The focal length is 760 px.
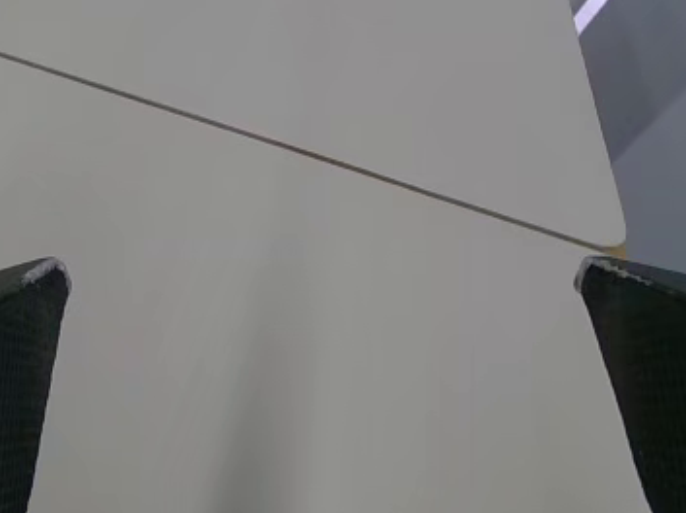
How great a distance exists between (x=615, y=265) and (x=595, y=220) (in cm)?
21.3

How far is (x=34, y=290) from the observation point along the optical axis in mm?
85

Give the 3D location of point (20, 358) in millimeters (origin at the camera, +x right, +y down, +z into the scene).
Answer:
(-35, 11, 80)

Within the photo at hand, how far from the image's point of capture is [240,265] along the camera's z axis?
229 mm

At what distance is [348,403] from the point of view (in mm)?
214

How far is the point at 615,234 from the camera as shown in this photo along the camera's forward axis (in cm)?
30.2

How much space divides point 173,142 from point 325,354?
0.086 metres

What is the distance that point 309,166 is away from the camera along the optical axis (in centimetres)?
26.6

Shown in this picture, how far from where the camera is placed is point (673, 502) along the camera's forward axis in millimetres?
85

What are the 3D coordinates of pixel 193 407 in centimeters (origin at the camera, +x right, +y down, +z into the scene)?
(-3.9, 3.9, 19.7)

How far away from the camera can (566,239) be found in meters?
0.292

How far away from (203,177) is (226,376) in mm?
72

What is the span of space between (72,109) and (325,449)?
0.136 m

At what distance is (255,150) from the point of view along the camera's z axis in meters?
0.259

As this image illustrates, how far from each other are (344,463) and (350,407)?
0.053 ft

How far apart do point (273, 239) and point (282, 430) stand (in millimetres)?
63

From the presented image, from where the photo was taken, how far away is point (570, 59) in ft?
1.228

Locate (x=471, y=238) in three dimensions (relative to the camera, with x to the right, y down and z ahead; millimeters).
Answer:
(44, -7, 271)
